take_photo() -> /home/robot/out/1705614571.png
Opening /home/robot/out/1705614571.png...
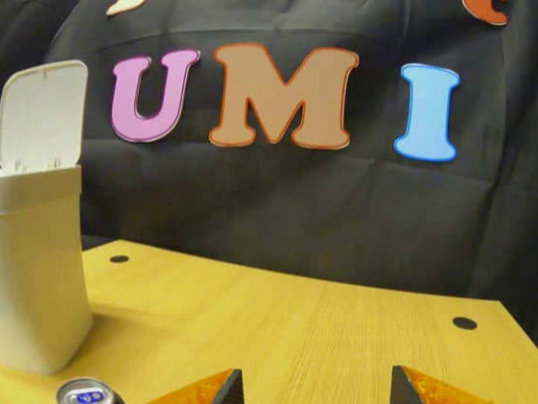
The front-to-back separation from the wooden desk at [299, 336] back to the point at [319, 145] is 0.311 m.
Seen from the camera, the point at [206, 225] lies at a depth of 0.845 m.
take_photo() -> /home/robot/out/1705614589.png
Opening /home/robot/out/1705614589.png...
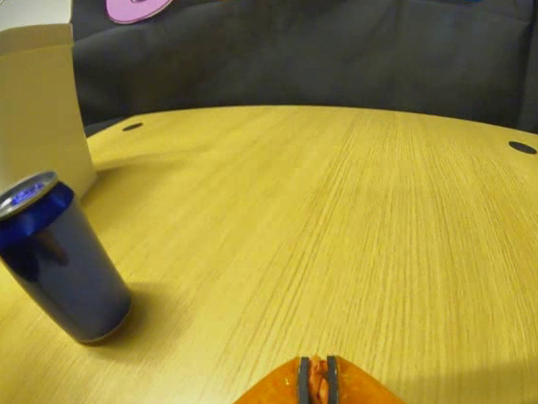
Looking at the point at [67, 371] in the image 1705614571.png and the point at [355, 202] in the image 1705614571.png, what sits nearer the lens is the point at [67, 371] in the image 1705614571.png.
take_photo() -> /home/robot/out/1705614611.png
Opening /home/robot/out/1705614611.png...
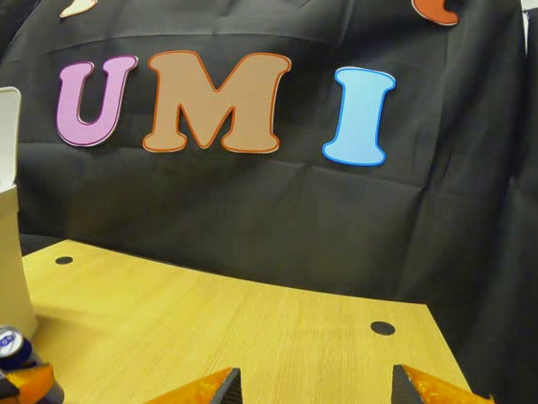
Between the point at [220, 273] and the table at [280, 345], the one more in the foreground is the table at [280, 345].
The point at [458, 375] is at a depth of 0.406 m.
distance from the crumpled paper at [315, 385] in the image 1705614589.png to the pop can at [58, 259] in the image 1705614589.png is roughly 0.152 m
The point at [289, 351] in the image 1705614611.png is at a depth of 0.478 m.
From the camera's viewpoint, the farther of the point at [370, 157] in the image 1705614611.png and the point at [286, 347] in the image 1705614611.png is the point at [370, 157] in the image 1705614611.png.
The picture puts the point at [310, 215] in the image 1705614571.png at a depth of 0.780 m.
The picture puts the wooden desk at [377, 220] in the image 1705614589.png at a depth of 0.271 m.
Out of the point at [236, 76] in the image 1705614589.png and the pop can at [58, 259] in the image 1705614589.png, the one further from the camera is the point at [236, 76] in the image 1705614589.png.
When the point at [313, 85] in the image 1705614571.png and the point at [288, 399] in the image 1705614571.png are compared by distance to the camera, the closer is the point at [288, 399] in the image 1705614571.png.
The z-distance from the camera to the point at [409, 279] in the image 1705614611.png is 0.778 m.
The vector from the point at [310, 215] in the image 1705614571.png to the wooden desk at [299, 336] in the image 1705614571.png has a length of 0.388 m.
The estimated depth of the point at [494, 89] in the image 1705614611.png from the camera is 0.677 m.
